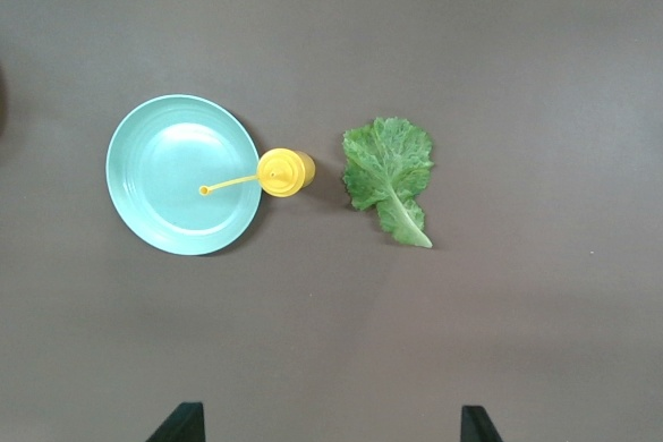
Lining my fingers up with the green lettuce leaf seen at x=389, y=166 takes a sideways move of 4.4 cm right.
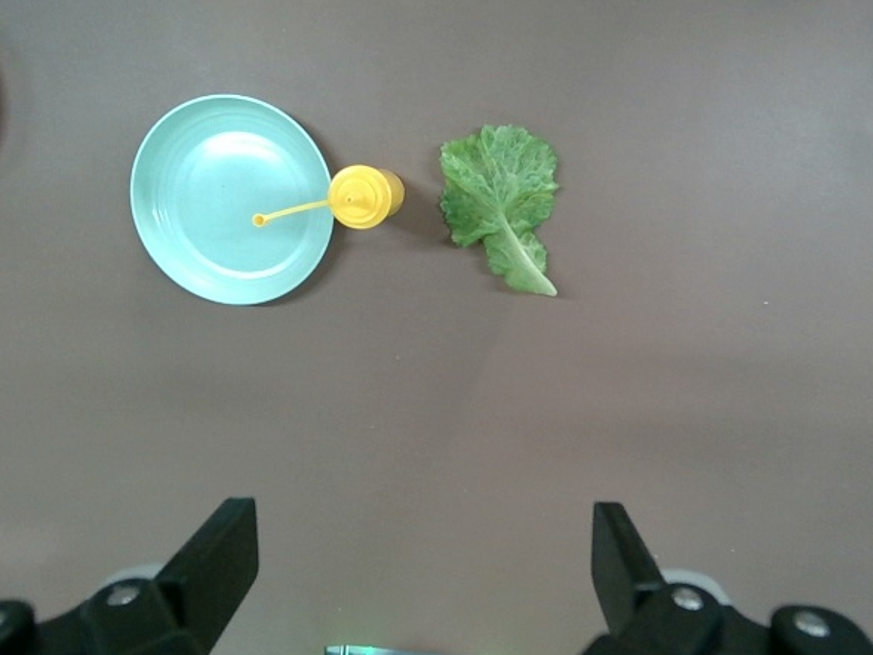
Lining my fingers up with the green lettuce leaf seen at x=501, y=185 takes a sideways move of 4.7 cm right.
